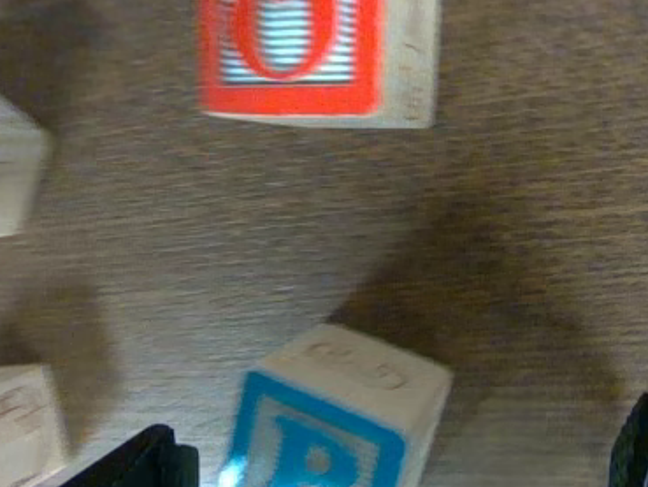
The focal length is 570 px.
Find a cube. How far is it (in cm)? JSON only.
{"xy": [320, 6], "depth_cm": 8.2}
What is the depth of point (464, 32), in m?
0.105
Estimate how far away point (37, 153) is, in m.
0.143
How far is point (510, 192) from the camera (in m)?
0.107
